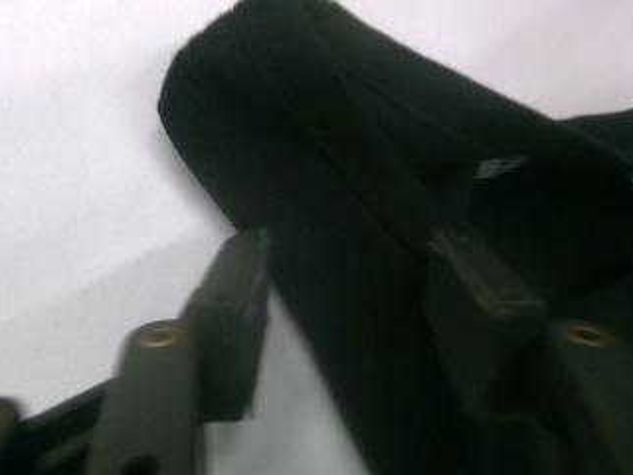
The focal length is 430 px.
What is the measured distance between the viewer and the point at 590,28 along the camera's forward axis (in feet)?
0.759

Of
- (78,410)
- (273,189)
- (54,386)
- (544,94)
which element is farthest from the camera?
(544,94)

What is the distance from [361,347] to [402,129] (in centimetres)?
7.0

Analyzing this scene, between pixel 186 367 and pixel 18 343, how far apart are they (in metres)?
0.055

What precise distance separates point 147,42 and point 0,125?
2.07 inches

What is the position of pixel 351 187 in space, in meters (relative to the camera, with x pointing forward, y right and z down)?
(0.114, 0.009, -0.013)

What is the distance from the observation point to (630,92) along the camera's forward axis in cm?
21.3

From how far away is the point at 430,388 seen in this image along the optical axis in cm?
9.8

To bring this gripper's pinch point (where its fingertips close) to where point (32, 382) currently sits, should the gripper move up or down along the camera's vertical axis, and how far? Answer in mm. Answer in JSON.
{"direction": "down", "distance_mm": 23}

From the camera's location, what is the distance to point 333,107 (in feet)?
0.380

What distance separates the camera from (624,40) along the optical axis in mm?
236

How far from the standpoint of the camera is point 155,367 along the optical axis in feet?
0.199

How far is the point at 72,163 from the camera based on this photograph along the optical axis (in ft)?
0.371

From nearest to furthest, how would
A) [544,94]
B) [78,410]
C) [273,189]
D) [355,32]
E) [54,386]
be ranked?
[78,410], [54,386], [273,189], [355,32], [544,94]

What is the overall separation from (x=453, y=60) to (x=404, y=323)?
0.132m

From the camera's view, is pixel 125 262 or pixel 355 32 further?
pixel 355 32

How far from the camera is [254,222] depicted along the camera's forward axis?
108 millimetres

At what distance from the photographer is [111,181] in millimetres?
114

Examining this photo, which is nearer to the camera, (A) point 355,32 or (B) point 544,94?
(A) point 355,32

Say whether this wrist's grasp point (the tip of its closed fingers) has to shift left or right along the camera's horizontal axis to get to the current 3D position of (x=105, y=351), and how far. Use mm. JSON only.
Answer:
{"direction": "left", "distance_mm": 54}

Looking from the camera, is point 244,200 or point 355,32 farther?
point 355,32

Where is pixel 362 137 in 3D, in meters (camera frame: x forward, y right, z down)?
(0.117, 0.013, -0.027)

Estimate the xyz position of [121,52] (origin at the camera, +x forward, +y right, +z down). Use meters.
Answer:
(0.135, -0.062, -0.059)

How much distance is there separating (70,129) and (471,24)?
178 mm

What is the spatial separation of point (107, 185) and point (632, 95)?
238 millimetres

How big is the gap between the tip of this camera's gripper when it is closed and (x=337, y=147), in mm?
32

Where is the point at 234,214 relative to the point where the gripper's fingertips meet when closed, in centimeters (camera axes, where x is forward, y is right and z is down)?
(-0.6, -2.8, -1.3)
